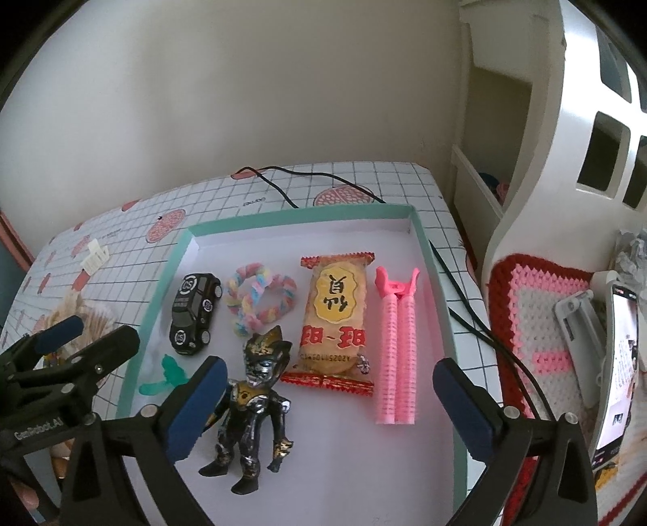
Input: What's nearer the camera in this picture, the mint-rimmed white tray located at column 162, row 291 or the snack packet located at column 334, row 320?
Output: snack packet
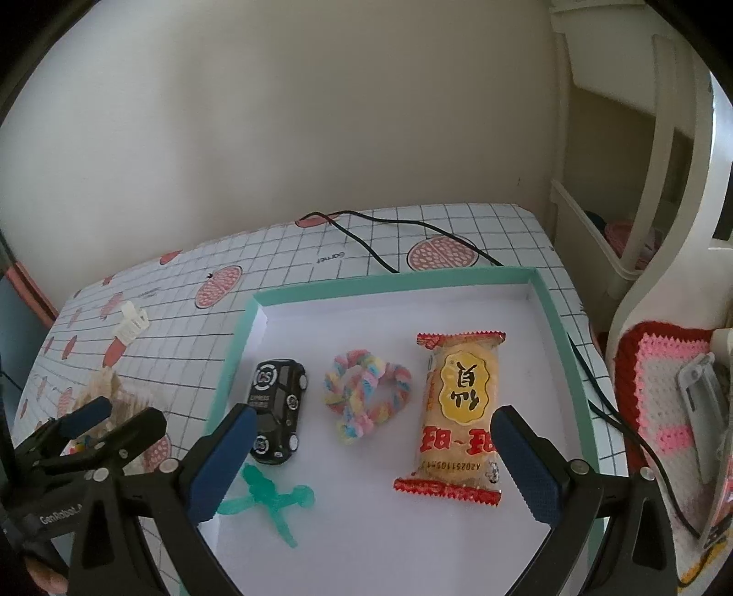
Input: What's nearer the camera in this picture, the teal-rimmed box located at column 238, row 339 or the black toy car located at column 278, row 408?
Output: black toy car
